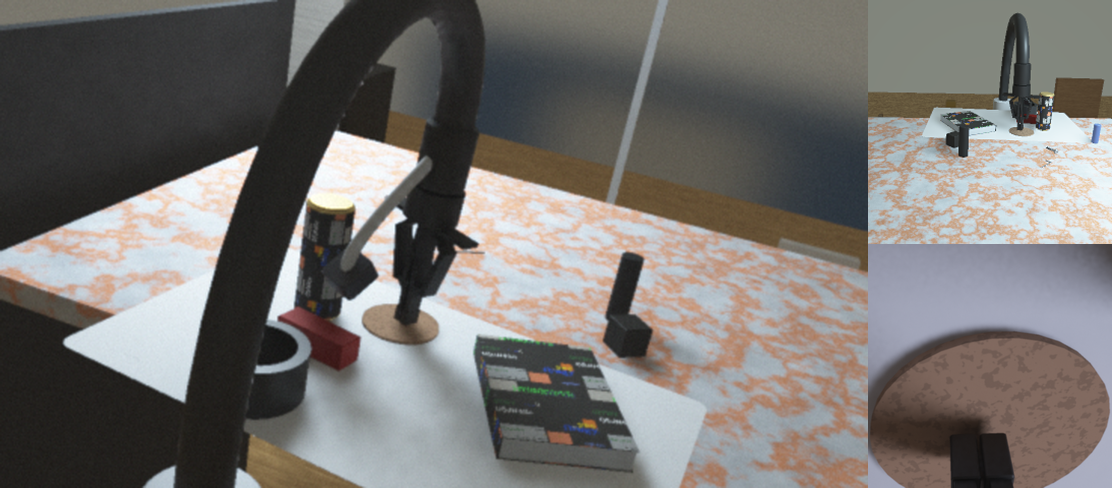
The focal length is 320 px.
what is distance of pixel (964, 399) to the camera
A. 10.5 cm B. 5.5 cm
A
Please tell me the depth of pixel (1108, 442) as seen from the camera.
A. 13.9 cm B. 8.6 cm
A
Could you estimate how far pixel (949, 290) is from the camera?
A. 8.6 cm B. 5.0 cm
A
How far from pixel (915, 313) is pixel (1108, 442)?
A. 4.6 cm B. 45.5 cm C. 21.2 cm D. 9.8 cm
D
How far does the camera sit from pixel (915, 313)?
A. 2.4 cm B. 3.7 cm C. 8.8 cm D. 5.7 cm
C
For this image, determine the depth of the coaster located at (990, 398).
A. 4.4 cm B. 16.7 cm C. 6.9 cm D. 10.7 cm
D
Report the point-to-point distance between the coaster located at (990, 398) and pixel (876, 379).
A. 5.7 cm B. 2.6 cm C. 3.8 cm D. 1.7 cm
C
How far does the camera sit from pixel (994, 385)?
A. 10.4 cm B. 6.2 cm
A
